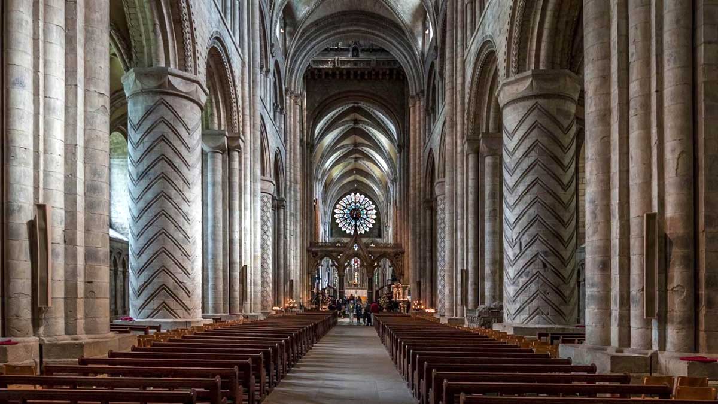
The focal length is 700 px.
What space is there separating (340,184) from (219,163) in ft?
179

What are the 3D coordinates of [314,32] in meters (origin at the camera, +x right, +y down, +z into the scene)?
(-2.52, -9.61, 39.62)

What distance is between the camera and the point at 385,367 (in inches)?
583

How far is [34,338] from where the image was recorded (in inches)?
350

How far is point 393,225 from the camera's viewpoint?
59531mm

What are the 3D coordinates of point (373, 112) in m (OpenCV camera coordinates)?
(1.04, -6.66, 51.97)

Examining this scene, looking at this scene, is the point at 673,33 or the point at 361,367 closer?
the point at 673,33

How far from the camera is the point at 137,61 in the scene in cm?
1557

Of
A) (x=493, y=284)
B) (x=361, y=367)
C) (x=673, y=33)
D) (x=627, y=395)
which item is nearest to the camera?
(x=627, y=395)

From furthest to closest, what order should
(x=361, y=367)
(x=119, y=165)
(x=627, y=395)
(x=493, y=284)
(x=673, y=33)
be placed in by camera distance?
(x=119, y=165) → (x=493, y=284) → (x=361, y=367) → (x=673, y=33) → (x=627, y=395)

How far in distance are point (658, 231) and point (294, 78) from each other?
3329 centimetres

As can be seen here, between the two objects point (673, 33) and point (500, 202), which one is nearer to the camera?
point (673, 33)

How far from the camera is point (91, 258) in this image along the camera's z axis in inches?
404

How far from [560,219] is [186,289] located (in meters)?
8.40

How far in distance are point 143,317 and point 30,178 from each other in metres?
7.07

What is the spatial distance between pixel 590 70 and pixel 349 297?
45.2m

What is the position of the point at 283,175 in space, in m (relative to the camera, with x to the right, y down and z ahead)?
(-4.15, -1.45, 38.72)

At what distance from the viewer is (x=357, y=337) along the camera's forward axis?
2648cm

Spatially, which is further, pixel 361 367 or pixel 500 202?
pixel 500 202

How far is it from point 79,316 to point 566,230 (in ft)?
32.8

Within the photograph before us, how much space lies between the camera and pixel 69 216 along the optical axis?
982 cm

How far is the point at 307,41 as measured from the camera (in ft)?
131

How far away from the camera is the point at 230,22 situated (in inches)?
866
